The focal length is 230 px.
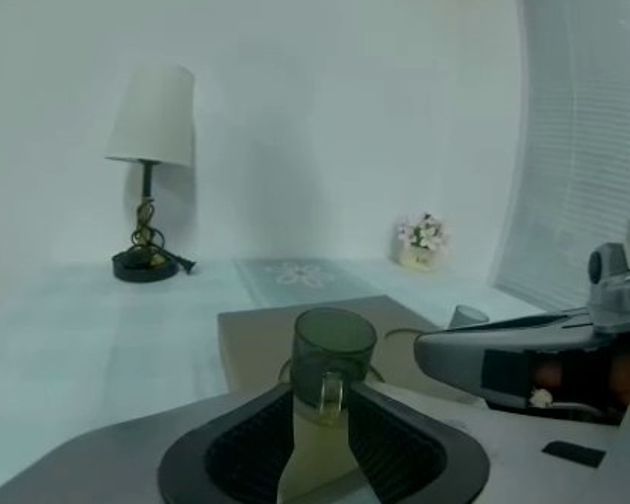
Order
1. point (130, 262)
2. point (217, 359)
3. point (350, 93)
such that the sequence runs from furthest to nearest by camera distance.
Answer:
point (350, 93) > point (130, 262) > point (217, 359)

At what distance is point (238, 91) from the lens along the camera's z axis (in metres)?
0.452

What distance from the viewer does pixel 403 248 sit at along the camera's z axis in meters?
0.724

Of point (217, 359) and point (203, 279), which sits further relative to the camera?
point (203, 279)

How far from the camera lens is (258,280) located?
0.442m

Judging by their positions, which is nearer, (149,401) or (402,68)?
(149,401)

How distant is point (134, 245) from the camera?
357 millimetres

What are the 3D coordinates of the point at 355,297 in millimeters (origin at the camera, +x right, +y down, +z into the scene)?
(78, 88, 433)

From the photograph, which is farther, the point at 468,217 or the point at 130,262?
the point at 468,217

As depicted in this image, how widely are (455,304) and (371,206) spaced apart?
385 mm

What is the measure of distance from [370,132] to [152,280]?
66.5 cm

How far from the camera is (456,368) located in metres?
0.097

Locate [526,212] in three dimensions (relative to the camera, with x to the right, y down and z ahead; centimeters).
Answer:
(67.4, -14.0, 57.7)

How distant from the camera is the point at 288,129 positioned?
0.530 m

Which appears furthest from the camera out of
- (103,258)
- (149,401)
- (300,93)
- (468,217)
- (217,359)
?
(468,217)

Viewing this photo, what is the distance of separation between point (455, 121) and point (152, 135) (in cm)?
96.8

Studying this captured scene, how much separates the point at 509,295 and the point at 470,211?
1.070ft

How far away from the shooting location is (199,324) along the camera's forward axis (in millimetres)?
268

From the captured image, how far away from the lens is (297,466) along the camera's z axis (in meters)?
0.090

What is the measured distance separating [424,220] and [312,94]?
0.473 m

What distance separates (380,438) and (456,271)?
2.860ft

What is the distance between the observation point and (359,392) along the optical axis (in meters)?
0.084

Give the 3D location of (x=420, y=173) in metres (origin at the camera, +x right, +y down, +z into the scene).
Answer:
(0.376, -0.288, 0.765)
